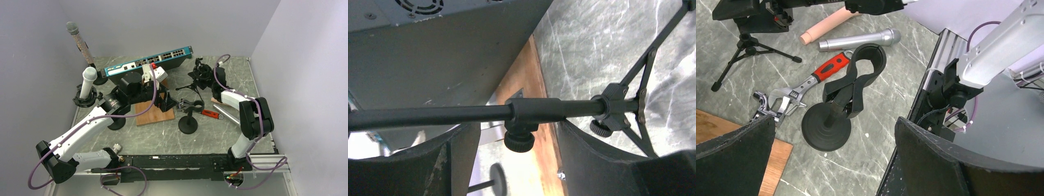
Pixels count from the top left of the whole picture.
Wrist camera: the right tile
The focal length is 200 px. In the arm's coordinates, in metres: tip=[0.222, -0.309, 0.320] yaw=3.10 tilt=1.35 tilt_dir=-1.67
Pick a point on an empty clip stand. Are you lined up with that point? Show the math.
Empty clip stand: pixel (841, 103)
Spot straight below the gripper: (804, 168)
Offset right in the image ≈ 0.022 m
Offset up in the image ≈ 0.046 m
Image right, in the arm's axes = (cos(yaw), sin(yaw)) = (cos(3.10), sin(3.10)) = (-0.999, 0.042)
Image up, in the arm's axes = (-sin(yaw), cos(yaw)) = (-0.042, -0.999)
Move = offset right × image right + offset up × image up = 0.022 × (-0.999, 0.042) + 0.046 × (-0.042, -0.999) = (-0.024, -0.045) m
Target = tip + move = (0.222, -0.309) + (-0.024, -0.045) = (0.198, -0.354) m
Distance to move = √((-0.024)² + (-0.045)²) = 0.051 m
Lined up (within 0.02 m)? 0.051 ≥ 0.02, so no
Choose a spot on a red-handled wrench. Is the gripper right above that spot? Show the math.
Red-handled wrench: pixel (803, 86)
Spot straight below the gripper: (804, 168)
Offset right in the image ≈ -0.019 m
Offset up in the image ≈ 0.175 m
Image right, in the arm's axes = (cos(yaw), sin(yaw)) = (cos(3.10), sin(3.10)) = (-0.999, 0.042)
Image up, in the arm's axes = (-sin(yaw), cos(yaw)) = (-0.042, -0.999)
Move = offset right × image right + offset up × image up = -0.019 × (-0.999, 0.042) + 0.175 × (-0.042, -0.999) = (0.012, -0.176) m
Target = tip + move = (0.222, -0.309) + (0.012, -0.176) = (0.234, -0.485) m
Distance to move = √(0.012² + (-0.176)²) = 0.176 m
Lined up (within 0.02 m)? 0.176 ≥ 0.02, so no
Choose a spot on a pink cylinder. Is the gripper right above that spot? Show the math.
Pink cylinder: pixel (825, 25)
Spot straight below the gripper: (804, 168)
Offset right in the image ≈ 0.020 m
Offset up in the image ≈ 0.352 m
Image right, in the arm's axes = (cos(yaw), sin(yaw)) = (cos(3.10), sin(3.10)) = (-0.999, 0.042)
Image up, in the arm's axes = (-sin(yaw), cos(yaw)) = (-0.042, -0.999)
Move = offset right × image right + offset up × image up = 0.020 × (-0.999, 0.042) + 0.352 × (-0.042, -0.999) = (-0.035, -0.351) m
Target = tip + move = (0.222, -0.309) + (-0.035, -0.351) = (0.187, -0.660) m
Distance to move = √((-0.035)² + (-0.351)²) = 0.353 m
Lined up (within 0.02 m)? 0.353 ≥ 0.02, so no
